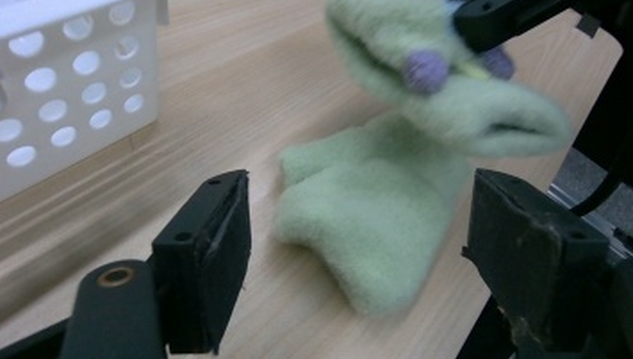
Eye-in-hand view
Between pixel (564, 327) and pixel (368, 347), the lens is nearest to pixel (564, 327).
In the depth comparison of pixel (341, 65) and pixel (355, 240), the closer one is pixel (355, 240).
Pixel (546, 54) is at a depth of 335 mm.
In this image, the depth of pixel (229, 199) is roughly 86 mm.
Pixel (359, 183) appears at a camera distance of 176 mm.
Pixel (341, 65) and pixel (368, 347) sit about 173 mm from each other.
